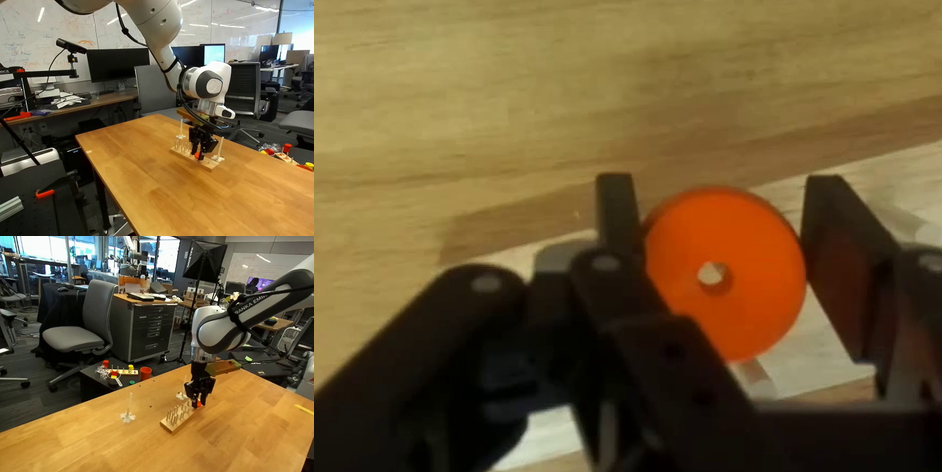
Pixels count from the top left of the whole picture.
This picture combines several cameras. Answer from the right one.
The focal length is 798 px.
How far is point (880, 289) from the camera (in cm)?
13.1
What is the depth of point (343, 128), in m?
0.201
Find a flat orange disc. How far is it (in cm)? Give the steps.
Position in the image: (759, 272)
Endpoints: (666, 201), (790, 327)
Size in the image = √((790 - 666)² + (327 - 201)²) = 177 px
Actual size ≈ 3.7 cm
Depth = focal length · actual size / size in the image = 798 · 3.7 / 177 = 16.7 cm
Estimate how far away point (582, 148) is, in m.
0.203
